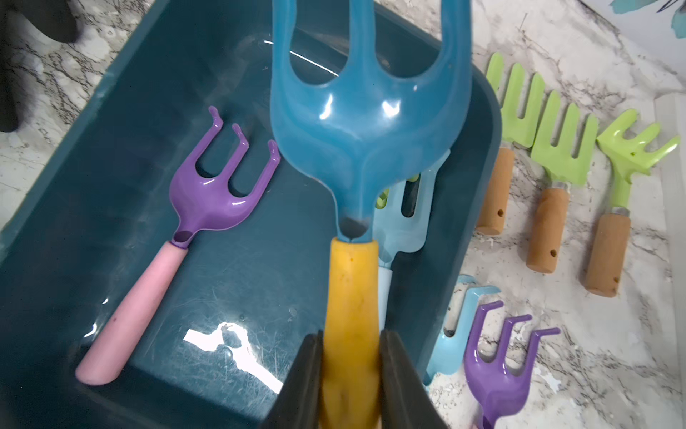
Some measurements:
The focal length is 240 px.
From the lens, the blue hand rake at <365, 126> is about 0.083 m away.
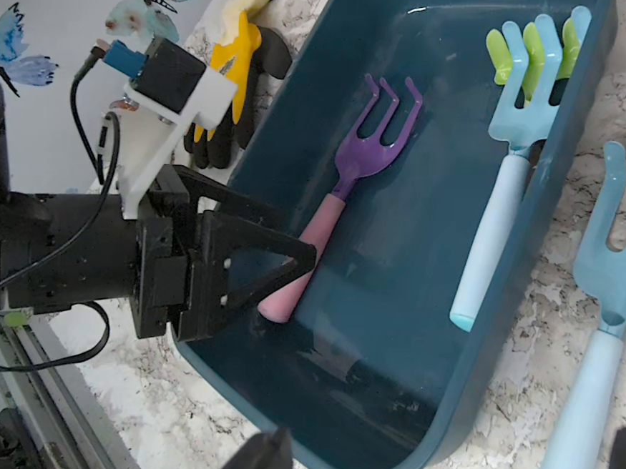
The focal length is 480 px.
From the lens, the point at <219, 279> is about 0.283 m away.
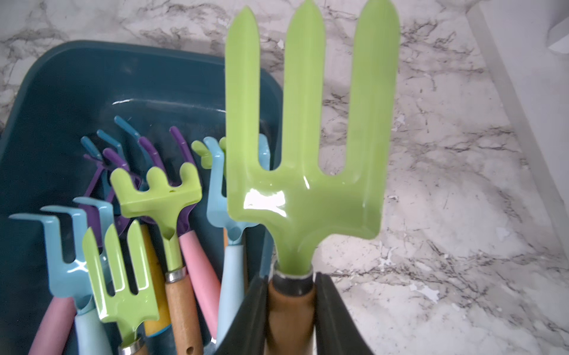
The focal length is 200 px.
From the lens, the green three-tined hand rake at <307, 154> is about 0.082 m away.
